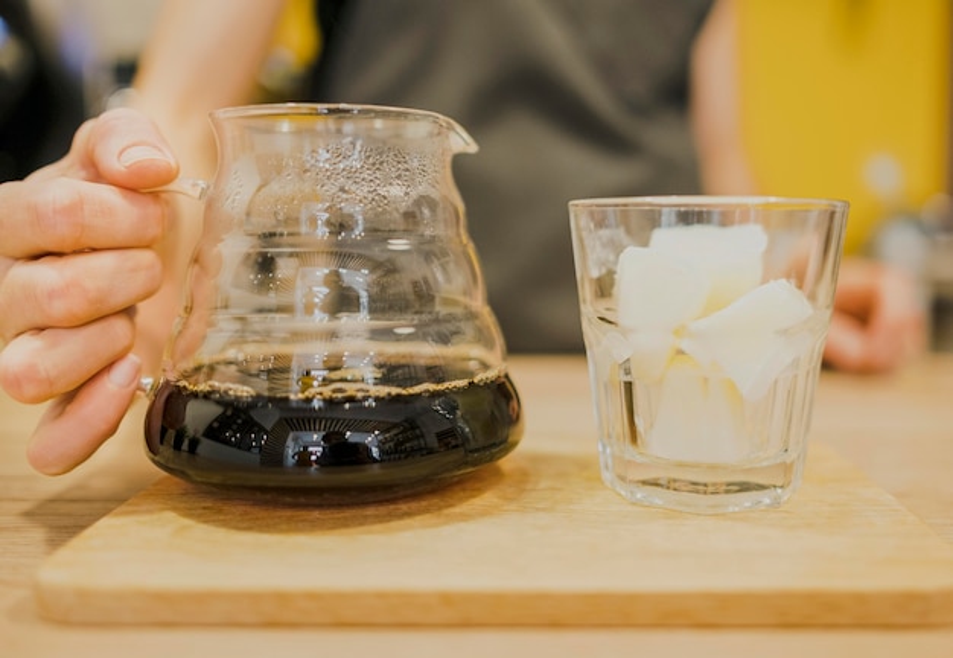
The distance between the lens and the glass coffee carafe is 42 cm.
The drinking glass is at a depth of 42 cm.
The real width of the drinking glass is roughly 10 cm.
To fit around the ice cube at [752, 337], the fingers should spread 3 cm.
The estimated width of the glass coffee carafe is 12 cm.
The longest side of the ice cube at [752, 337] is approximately 4 cm.
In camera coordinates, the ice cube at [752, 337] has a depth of 42 cm.
